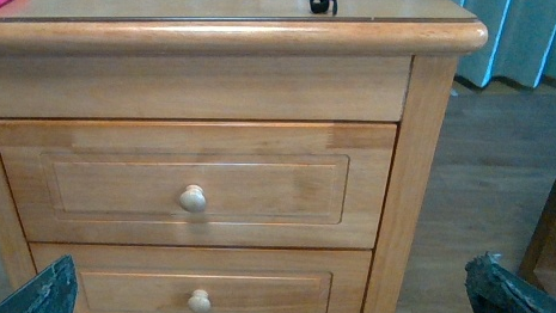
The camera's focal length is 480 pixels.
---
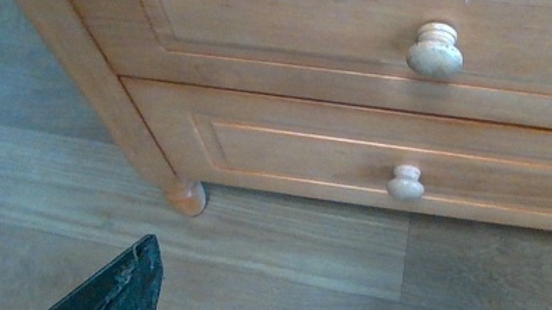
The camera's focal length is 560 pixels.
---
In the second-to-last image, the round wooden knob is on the left.
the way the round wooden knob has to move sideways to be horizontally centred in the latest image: left.
